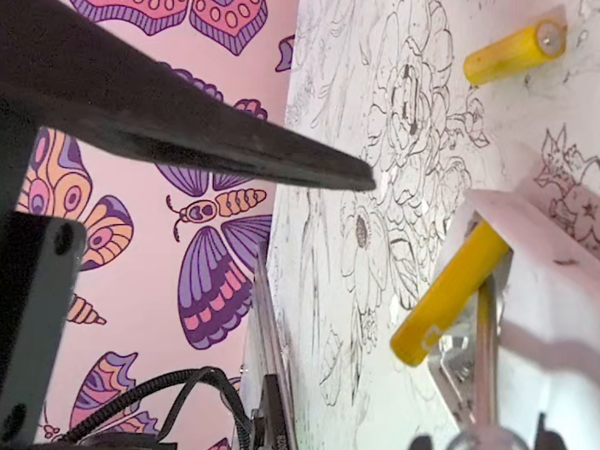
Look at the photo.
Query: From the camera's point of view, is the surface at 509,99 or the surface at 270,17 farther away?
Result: surface at 270,17
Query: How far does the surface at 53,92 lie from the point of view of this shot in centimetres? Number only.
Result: 12.0
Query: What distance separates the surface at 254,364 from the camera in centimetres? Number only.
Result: 70.7
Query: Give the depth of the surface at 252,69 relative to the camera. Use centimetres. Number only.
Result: 66.7
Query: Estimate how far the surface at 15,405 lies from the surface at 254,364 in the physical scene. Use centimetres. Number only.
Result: 55.1
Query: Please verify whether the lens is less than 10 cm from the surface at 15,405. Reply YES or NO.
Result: NO.
